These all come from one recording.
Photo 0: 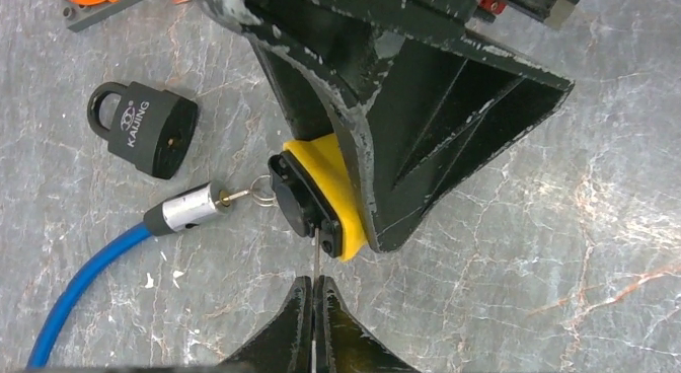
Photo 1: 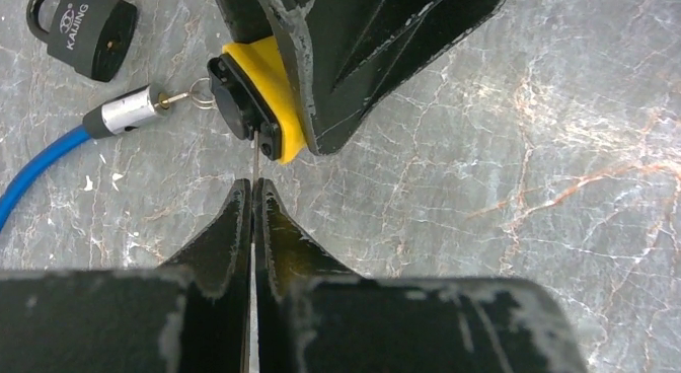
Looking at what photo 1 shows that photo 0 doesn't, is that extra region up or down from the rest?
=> Down.
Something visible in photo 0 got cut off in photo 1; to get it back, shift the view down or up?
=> Up.
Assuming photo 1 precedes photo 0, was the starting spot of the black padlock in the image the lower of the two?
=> No.
